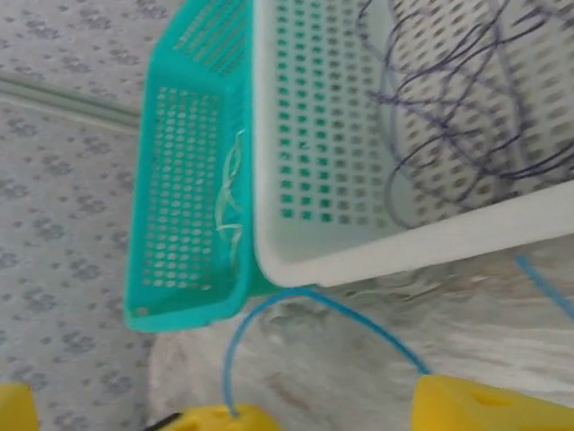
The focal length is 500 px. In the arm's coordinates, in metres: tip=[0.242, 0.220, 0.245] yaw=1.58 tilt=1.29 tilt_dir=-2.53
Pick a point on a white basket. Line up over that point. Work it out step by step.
White basket: pixel (325, 232)
Where the gripper would land: right of the image
Error right in the image ≈ -0.149 m
Error up in the image ≈ 0.128 m
Image right, in the arm's axes = (cos(yaw), sin(yaw)) = (cos(1.58), sin(1.58)) = (-0.009, 1.000)
Image up, in the arm's axes = (-sin(yaw), cos(yaw)) = (-1.000, -0.009)
Move = error right × image right + error up × image up = -0.149 × (-0.009, 1.000) + 0.128 × (-1.000, -0.009) = (-0.127, -0.150) m
Goal = tip + move = (0.242, 0.220) + (-0.127, -0.150) = (0.115, 0.070) m
Length of the move = √((-0.127)² + (-0.150)²) = 0.197 m
Already lined up (within 0.02 m)? 0.197 ≥ 0.02, so no
